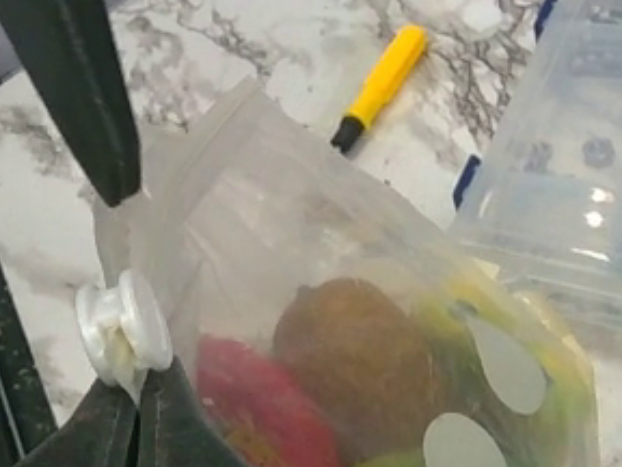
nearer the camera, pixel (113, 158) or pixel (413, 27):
pixel (113, 158)
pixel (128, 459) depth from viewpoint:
0.094 m
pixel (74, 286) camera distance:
0.521 m
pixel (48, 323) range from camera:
0.509 m
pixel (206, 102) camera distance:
0.588 m
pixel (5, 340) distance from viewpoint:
0.515 m
